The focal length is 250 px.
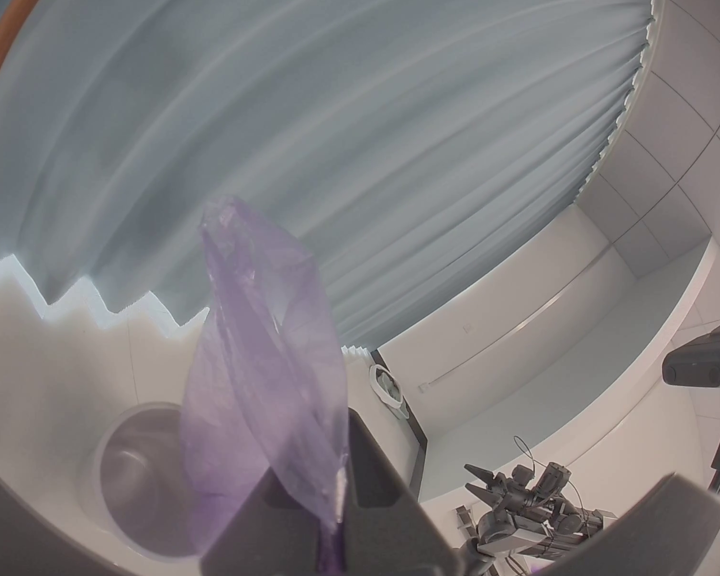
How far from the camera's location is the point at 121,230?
336 mm

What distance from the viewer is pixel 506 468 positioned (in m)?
1.012

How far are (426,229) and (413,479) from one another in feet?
5.238

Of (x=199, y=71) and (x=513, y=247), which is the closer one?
(x=199, y=71)

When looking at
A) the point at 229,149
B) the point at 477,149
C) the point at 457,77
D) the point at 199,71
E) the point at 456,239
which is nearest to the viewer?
the point at 199,71

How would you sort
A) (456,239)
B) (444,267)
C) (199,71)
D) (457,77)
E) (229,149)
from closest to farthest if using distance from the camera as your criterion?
1. (199,71)
2. (229,149)
3. (457,77)
4. (456,239)
5. (444,267)

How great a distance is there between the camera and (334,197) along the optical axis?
0.531 m

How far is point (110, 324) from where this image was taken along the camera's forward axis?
43.2 centimetres

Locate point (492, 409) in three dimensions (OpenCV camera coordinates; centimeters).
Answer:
(117.9, 105.1, 195.0)

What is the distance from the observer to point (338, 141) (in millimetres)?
468

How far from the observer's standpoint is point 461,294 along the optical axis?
2.236 m

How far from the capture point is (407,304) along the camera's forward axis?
1566mm

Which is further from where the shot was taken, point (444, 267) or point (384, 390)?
point (384, 390)

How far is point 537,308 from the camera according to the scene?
6.585 feet

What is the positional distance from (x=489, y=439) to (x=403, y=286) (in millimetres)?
1242

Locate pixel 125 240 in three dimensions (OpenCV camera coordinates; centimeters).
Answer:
(-44.8, -9.0, 34.2)

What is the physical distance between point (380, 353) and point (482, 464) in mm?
1332

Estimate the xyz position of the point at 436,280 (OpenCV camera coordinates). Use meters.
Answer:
(0.458, -0.046, 1.478)

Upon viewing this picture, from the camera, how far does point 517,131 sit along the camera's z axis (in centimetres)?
69.7

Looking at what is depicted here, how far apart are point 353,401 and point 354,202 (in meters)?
1.260

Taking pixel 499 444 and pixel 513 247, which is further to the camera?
pixel 513 247

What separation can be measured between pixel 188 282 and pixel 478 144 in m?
0.933

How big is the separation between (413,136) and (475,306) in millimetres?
1994
